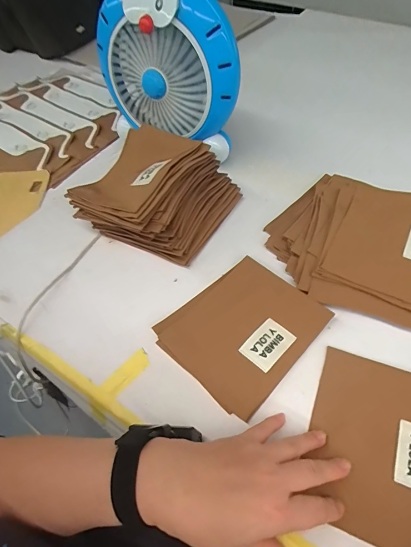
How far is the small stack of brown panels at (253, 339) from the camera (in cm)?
42.0
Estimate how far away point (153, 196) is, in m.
0.480
